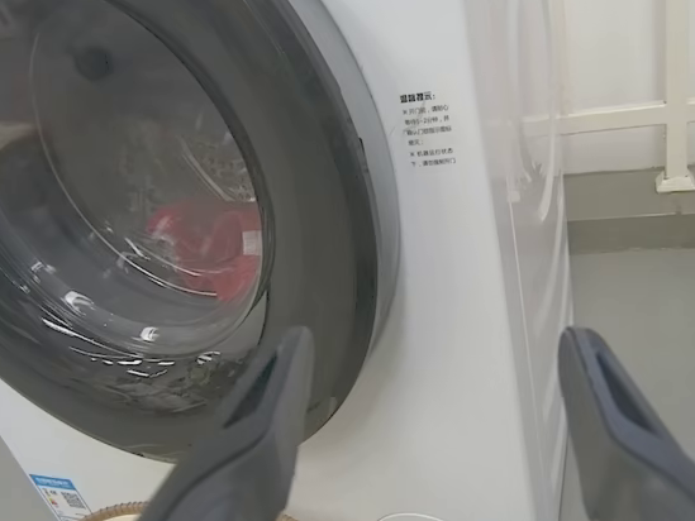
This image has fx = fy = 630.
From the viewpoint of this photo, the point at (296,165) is 13.5 in away.
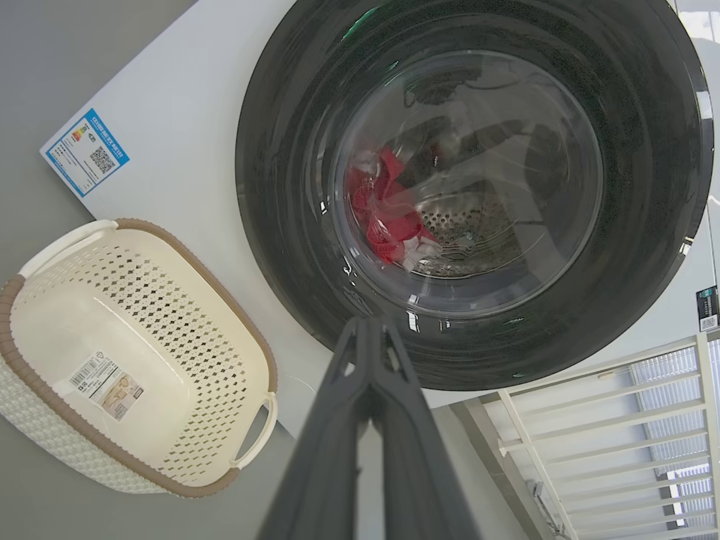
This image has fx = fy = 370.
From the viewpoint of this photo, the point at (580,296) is 15.1 in away.
